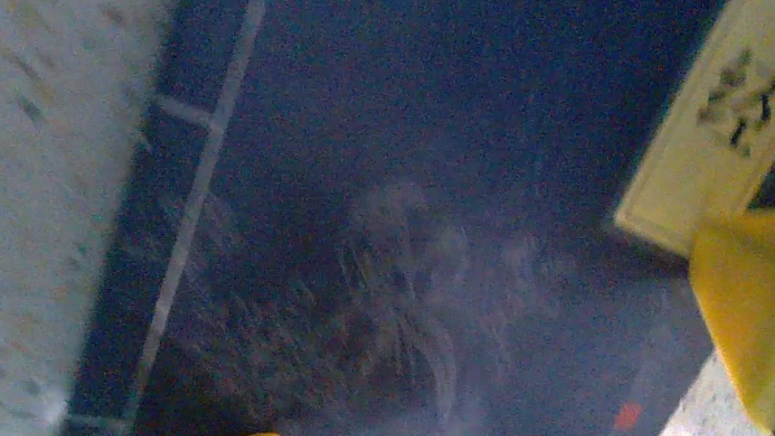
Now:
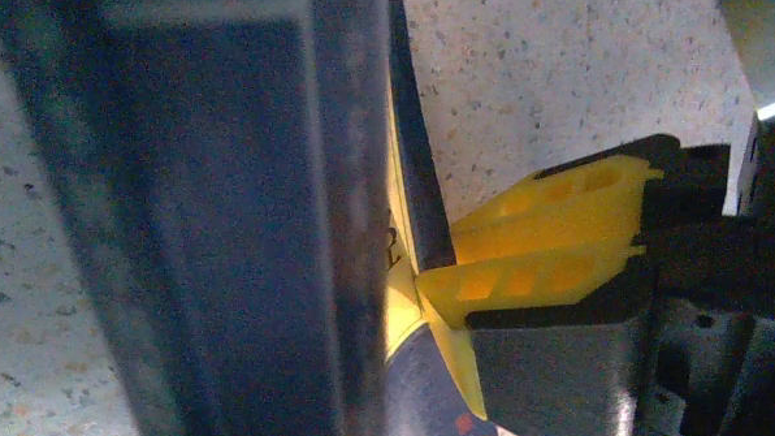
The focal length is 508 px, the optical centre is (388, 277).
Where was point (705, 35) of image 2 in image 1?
out of view
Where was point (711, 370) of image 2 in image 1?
out of view
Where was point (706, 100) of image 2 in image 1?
out of view
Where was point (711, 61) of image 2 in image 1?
out of view
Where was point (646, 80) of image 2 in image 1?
out of view
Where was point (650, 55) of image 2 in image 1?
out of view
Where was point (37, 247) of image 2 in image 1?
out of view
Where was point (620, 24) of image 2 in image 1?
out of view
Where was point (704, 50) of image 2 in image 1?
out of view
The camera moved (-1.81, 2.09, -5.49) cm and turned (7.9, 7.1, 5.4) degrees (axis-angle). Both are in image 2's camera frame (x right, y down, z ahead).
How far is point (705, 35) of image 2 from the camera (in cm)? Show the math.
Match in image 1: out of view, so can't triangulate
Depth by eye ≈ 20.7 cm
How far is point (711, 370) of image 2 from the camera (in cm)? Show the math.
Match in image 1: out of view, so can't triangulate
Depth by eye ≈ 9.6 cm
